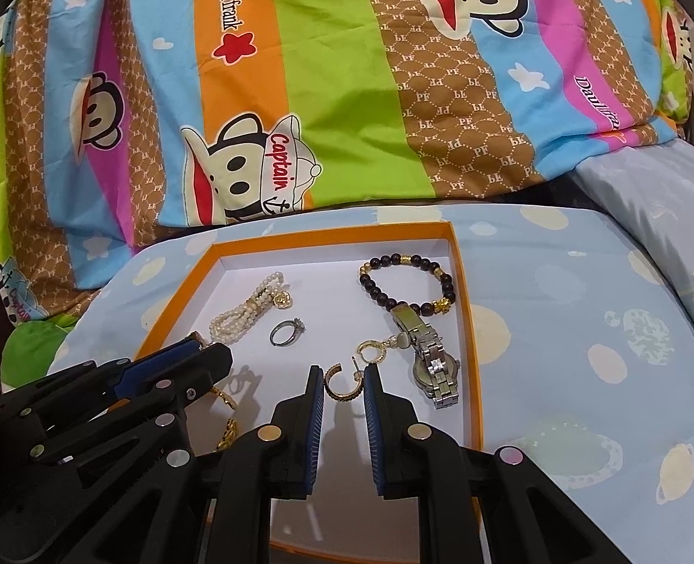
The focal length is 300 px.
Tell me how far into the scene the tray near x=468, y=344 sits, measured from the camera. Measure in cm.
13.6

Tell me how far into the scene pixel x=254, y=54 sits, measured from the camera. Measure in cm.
34.0

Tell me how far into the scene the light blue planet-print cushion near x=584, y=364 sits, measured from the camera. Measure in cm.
12.8

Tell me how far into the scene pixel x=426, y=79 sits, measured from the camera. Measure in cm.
31.9

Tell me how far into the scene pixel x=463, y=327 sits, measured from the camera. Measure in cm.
15.1

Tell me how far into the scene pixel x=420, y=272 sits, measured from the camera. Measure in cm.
21.3

